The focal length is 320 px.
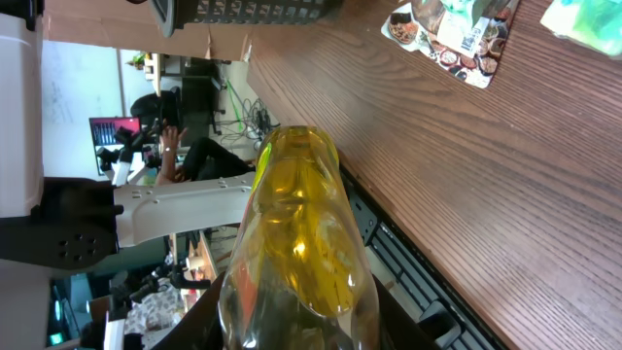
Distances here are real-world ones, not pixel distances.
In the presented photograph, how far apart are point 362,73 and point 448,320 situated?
14.84 inches

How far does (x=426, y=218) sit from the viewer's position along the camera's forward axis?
43.0cm

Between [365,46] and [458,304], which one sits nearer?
[458,304]

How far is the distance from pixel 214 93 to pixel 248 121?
3.164ft

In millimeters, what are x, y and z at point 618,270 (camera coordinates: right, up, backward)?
(260, -82, -262)

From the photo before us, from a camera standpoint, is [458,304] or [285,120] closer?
[458,304]

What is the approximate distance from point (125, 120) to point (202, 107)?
3.699ft

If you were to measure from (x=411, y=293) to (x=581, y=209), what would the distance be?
231 millimetres

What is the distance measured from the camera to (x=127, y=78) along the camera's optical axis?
398.0 centimetres

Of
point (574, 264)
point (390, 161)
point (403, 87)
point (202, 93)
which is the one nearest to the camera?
point (574, 264)

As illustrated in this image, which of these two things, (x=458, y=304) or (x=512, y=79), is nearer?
(x=512, y=79)

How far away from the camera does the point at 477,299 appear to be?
37.3 centimetres

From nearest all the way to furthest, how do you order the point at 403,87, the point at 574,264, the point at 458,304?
the point at 574,264, the point at 458,304, the point at 403,87

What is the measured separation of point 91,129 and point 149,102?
1099mm

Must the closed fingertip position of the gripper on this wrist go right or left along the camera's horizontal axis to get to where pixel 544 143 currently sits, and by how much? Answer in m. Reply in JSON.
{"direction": "right", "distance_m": 0.228}

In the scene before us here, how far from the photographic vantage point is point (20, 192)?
0.969 ft

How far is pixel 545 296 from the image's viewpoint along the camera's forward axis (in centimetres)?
31.1

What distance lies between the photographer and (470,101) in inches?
14.16

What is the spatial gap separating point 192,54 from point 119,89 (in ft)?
12.624

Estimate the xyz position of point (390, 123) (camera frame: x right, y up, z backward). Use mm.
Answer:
(123, 74, -472)

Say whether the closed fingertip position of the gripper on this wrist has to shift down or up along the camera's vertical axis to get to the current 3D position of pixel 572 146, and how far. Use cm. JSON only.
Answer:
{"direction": "up", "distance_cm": 5.9}

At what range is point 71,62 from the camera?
145.18 inches

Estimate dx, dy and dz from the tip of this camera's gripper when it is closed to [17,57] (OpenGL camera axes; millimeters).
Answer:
(-231, 127, -155)

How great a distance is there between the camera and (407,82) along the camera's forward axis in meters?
0.436

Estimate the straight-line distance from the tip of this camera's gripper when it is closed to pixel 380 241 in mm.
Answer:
409

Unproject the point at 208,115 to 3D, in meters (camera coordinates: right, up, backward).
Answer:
(-1.224, 0.716, -3.870)

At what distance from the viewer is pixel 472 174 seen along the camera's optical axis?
36.6 cm
